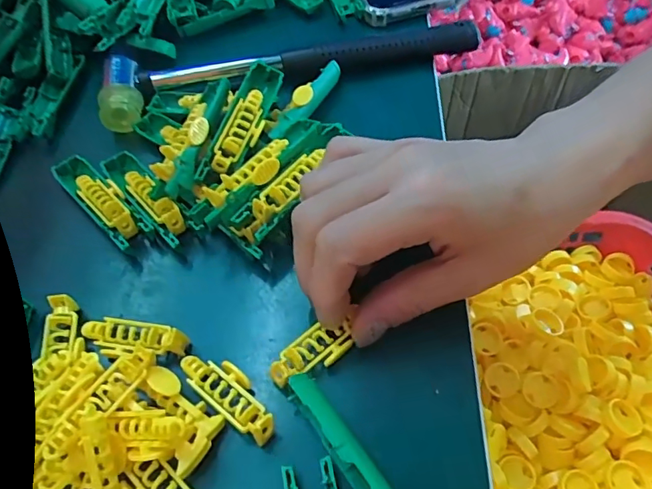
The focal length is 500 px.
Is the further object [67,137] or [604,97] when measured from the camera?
[67,137]

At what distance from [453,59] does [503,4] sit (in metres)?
0.215

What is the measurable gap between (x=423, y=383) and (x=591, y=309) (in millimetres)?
166

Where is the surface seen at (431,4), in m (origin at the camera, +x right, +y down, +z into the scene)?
(0.073, -0.168, 0.351)

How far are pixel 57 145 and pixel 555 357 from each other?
0.318 meters

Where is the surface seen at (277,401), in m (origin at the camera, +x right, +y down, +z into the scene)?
(-0.020, 0.066, 0.211)

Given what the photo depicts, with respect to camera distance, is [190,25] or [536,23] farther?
[536,23]

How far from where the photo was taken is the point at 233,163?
0.833ft

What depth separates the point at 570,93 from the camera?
30.24 inches

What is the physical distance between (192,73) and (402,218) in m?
0.193

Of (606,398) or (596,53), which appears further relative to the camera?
(596,53)

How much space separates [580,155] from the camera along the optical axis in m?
0.210

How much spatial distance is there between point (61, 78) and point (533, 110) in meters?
0.692

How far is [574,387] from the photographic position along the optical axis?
278 millimetres

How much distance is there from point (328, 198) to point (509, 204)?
0.069m

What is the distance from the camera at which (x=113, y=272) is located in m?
0.250

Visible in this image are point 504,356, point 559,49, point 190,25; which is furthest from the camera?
point 559,49

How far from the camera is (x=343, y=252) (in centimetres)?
18.3

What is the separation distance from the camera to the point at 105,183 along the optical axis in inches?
10.45

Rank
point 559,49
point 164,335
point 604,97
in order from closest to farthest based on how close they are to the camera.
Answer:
1. point 164,335
2. point 604,97
3. point 559,49

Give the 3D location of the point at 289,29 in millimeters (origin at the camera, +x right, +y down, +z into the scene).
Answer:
(-26, -152, 357)

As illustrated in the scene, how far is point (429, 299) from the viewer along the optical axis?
209mm

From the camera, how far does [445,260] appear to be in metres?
0.205
